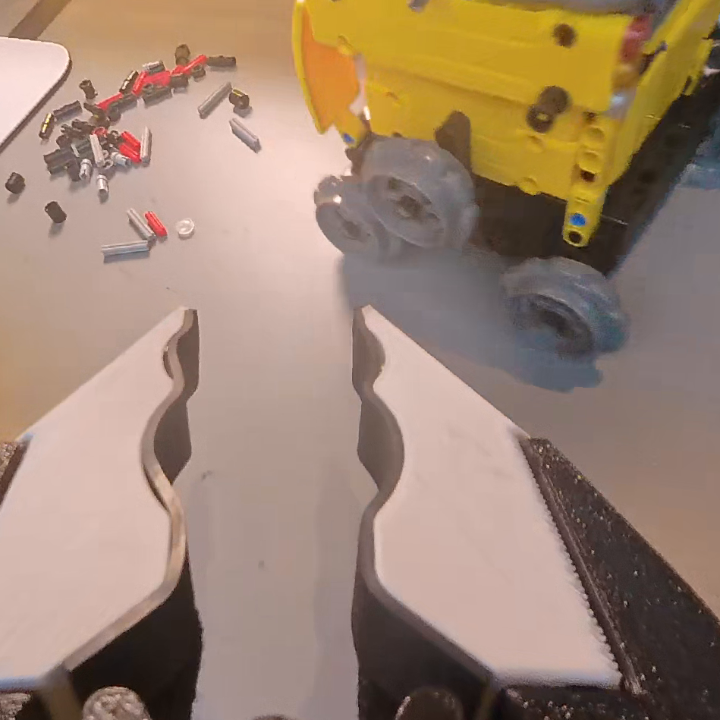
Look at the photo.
Q: Identify whichever of the point at (699, 73) and the point at (147, 568) lies farther from the camera.
A: the point at (699, 73)
Q: what is distance of the point at (69, 20) to the camera
A: approximately 15.3 inches
Q: distance from camera to the point at (629, 185)?
A: approximately 7.8 inches
Q: Quick one: how much further out is the point at (238, 325) than the point at (400, 356)?
A: approximately 4.9 inches
Q: what is distance of the point at (217, 111) to the camera
A: approximately 12.4 inches
